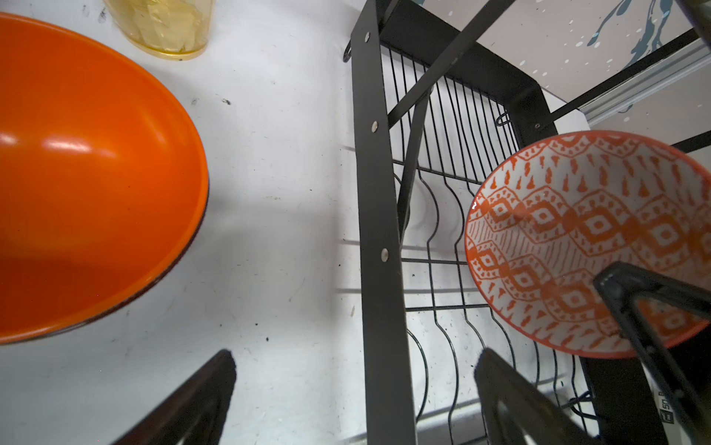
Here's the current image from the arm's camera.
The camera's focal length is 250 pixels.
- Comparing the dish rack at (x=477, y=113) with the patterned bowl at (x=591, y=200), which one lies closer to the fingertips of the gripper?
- The patterned bowl.
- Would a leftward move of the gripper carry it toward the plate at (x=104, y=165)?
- Yes.
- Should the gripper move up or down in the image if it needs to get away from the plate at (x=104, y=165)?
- Down.
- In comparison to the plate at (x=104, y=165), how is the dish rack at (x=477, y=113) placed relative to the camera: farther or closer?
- Farther.
